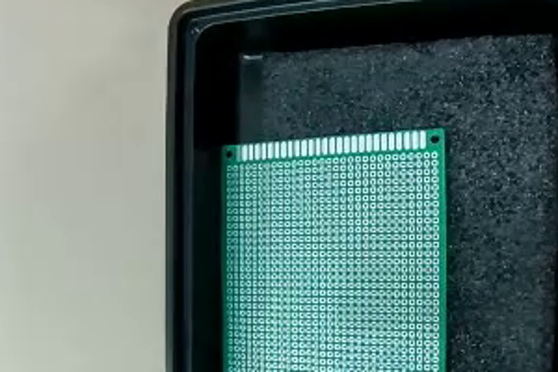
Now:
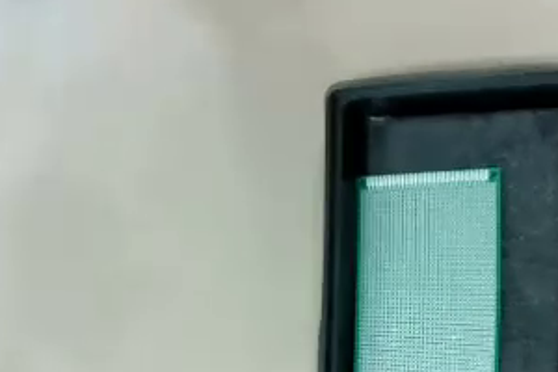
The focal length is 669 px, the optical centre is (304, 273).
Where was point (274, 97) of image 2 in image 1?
[110, 35]
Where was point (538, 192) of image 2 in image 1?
[508, 167]
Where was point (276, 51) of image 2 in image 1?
out of view
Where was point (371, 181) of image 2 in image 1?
[243, 152]
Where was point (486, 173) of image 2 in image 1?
[422, 138]
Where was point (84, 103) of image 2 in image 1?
out of view
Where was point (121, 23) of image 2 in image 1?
out of view
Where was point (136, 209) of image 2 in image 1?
out of view
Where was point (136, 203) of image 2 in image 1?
out of view
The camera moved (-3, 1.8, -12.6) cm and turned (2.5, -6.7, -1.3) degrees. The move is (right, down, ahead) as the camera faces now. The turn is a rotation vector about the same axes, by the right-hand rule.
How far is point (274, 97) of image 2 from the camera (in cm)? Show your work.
Match in image 1: (110, 35)
Lens distortion: too large to triangulate
Depth by eye ≈ 39.8 cm
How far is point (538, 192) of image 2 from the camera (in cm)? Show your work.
Match in image 1: (508, 167)
Lens distortion: too large to triangulate
Depth by eye ≈ 31.8 cm
